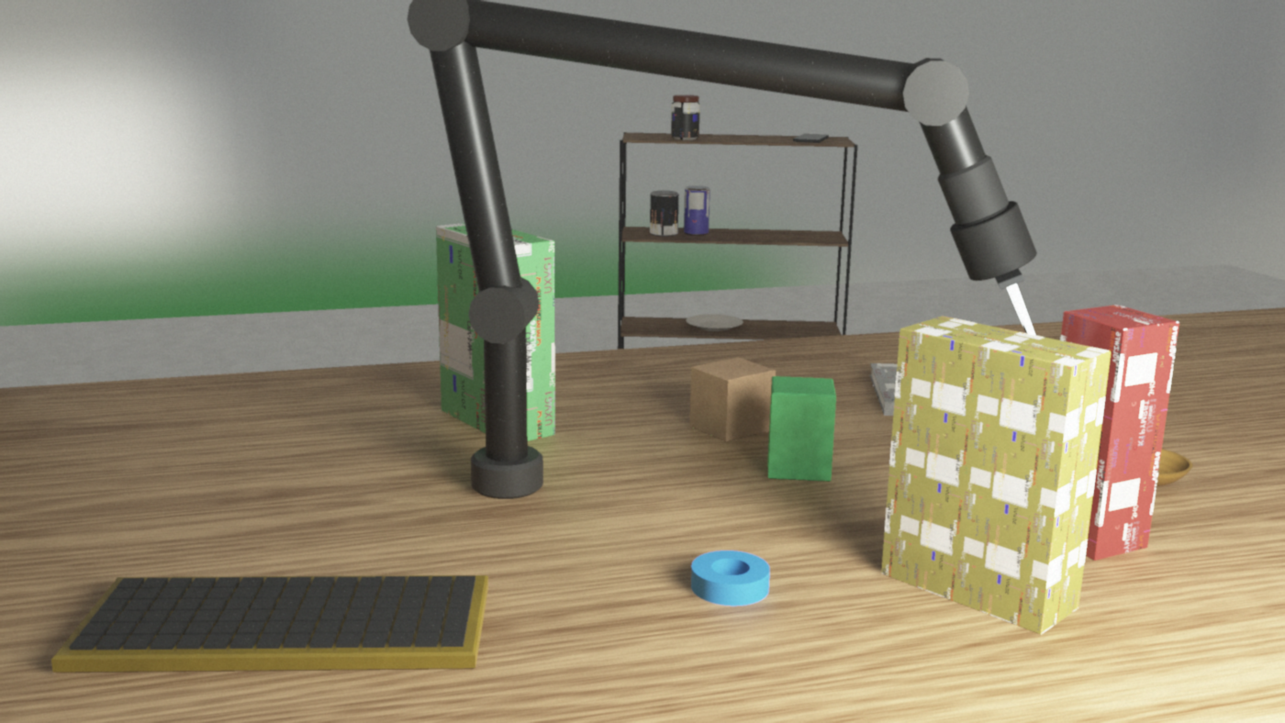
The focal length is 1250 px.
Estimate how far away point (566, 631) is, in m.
0.967
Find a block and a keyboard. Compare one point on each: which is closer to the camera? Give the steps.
Block: at (801, 428), depth: about 126.4 cm
Keyboard: at (280, 624), depth: about 93.6 cm
Depths: 93.6 < 126.4
Closer to the camera: keyboard
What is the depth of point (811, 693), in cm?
88.7
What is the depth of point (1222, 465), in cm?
134.1
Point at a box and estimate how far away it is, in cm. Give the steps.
Position in the image: (993, 468)
Edges: (972, 607), (1006, 329)
Span in pixels = sqrt((1006 - 972)^2 + (607 - 329)^2) = 280 px
True span: about 22.7 cm
Depth = focal length * true span / span in pixels = 1250 * 22.7 / 280 = 101.3 cm
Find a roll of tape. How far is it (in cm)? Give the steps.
Position in the image: (730, 578)
Edges: (691, 578), (768, 578)
Span in pixels = 768 - 691 = 77 px
True span: about 6.3 cm
Depth = focal length * true span / span in pixels = 1250 * 6.3 / 77 = 102.3 cm
